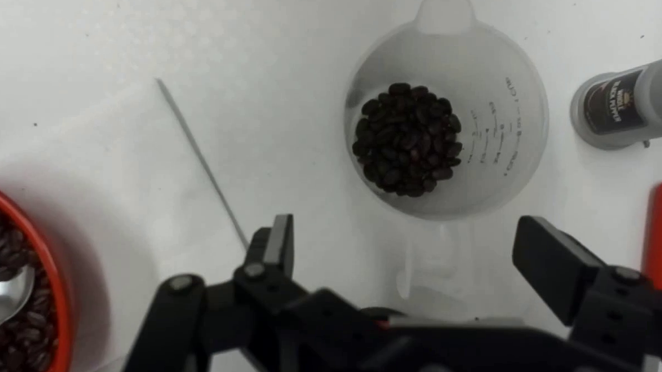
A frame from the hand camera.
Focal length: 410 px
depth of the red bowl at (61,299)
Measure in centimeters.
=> It's 19.3 cm away.
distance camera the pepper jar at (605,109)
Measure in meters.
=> About 0.232 m from the camera.
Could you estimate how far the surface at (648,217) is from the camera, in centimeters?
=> The surface at (648,217) sits about 25.9 cm away.
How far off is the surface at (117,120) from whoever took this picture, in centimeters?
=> The depth is 24.8 cm.
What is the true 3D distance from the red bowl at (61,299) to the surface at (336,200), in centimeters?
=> They're about 15.2 cm apart.
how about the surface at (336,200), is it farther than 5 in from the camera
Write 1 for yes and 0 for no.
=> 1
